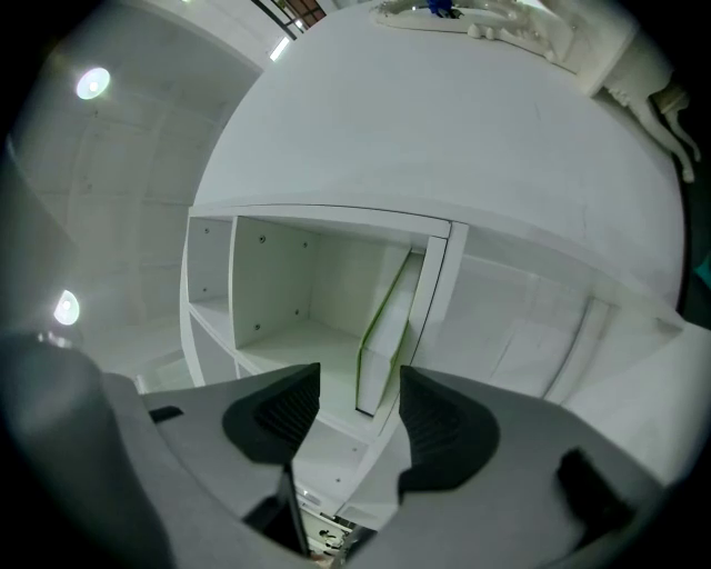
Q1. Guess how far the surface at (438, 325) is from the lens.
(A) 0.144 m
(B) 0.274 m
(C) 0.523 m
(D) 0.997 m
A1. A

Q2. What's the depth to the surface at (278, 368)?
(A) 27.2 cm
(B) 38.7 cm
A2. A

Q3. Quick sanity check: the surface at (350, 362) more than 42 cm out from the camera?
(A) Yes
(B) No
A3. B

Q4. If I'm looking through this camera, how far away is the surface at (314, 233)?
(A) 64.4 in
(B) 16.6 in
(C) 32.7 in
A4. B

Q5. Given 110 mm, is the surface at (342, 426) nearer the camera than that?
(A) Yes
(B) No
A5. B

